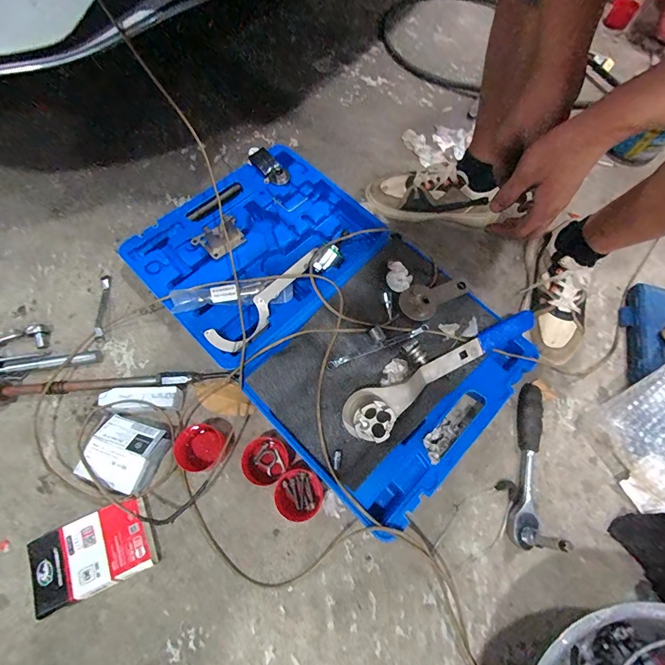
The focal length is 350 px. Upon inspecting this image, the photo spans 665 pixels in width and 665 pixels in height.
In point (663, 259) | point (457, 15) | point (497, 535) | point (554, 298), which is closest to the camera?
point (497, 535)

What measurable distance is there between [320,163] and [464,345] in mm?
550

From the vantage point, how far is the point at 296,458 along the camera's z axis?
54.6 centimetres

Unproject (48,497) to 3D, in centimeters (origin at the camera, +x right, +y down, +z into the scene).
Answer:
(-41.5, 24.1, 51.2)

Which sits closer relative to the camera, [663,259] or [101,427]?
[101,427]

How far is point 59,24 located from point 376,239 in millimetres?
566

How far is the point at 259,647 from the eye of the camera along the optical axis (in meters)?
0.46

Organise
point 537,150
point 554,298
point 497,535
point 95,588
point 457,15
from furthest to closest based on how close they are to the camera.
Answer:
point 457,15, point 554,298, point 497,535, point 95,588, point 537,150

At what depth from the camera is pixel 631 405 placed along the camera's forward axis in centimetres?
53.8

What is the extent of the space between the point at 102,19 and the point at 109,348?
18.97 inches

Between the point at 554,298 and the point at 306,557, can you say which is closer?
the point at 306,557

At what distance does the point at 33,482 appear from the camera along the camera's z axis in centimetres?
52.4

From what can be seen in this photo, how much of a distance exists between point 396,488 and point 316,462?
0.389 ft

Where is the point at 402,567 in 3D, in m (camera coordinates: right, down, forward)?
(0.100, 0.337, 0.502)

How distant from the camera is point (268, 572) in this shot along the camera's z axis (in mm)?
489

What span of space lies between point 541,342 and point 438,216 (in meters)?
0.30

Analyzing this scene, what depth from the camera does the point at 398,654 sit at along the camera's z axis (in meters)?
0.46

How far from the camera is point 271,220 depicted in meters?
0.67

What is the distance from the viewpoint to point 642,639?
44.2 cm

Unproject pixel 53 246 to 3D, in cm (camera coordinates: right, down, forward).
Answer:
(-54.9, -16.9, 68.9)

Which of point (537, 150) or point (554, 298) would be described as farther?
point (554, 298)

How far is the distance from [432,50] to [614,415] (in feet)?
3.49

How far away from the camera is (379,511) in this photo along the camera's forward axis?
48.3cm
